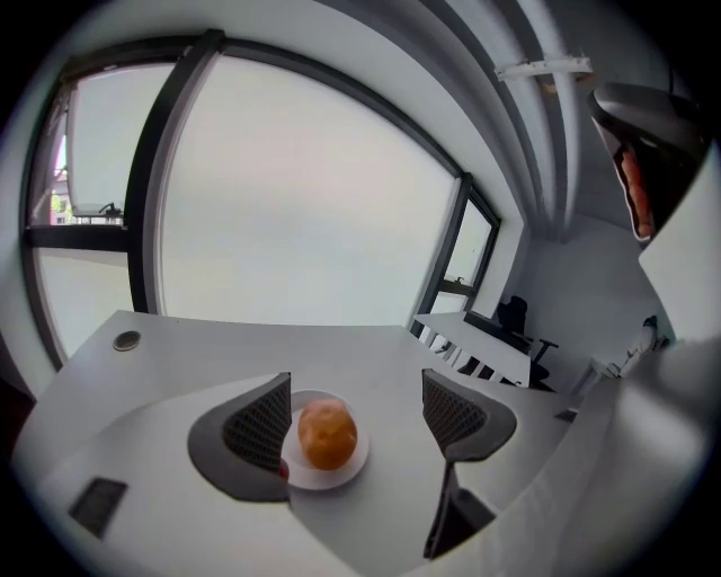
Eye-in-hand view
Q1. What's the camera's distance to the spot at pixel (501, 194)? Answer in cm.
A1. 100.9 centimetres

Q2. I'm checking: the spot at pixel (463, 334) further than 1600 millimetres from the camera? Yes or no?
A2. No

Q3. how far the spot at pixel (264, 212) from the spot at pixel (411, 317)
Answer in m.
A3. 1.246 metres

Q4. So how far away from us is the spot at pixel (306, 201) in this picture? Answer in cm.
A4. 66.5 centimetres

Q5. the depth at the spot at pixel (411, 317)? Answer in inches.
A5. 54.0 inches

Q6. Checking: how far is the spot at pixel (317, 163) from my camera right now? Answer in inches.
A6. 24.4 inches

